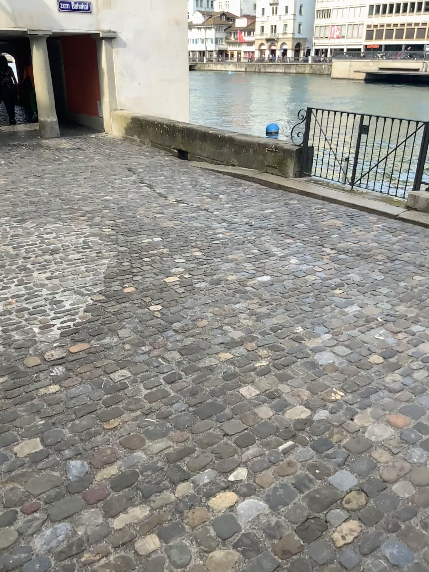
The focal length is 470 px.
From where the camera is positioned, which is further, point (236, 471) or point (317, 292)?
point (317, 292)

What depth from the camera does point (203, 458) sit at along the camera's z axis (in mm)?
2027

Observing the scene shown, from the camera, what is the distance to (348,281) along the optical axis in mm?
3840

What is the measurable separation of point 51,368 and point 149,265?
5.22 ft

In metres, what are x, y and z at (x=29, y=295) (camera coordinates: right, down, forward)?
(-1.35, 0.11, 3.46)

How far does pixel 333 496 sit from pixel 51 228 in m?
3.95

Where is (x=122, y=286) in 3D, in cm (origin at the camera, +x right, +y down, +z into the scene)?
(-70, 5, 364)

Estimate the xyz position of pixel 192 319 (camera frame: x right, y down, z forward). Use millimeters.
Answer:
(-144, 266, 3174)

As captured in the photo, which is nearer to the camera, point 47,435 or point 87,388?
point 47,435

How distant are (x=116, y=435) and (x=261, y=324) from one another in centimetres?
132

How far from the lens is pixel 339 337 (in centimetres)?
299

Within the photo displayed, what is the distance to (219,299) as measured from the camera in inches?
137

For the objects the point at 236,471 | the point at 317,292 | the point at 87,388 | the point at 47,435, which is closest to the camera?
the point at 236,471

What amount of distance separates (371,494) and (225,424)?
2.27ft

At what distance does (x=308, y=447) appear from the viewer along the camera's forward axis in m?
2.10

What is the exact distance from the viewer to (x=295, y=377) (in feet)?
8.49

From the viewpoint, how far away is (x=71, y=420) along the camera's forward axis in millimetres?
2229

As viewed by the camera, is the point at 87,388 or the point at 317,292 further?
the point at 317,292

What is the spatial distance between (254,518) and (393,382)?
1195 mm

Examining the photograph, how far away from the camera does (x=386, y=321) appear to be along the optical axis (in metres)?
3.19

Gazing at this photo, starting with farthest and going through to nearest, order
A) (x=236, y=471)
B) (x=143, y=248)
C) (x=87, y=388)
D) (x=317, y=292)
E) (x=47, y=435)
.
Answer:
(x=143, y=248)
(x=317, y=292)
(x=87, y=388)
(x=47, y=435)
(x=236, y=471)

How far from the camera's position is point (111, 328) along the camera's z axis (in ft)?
9.93

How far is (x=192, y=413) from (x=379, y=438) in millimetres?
873
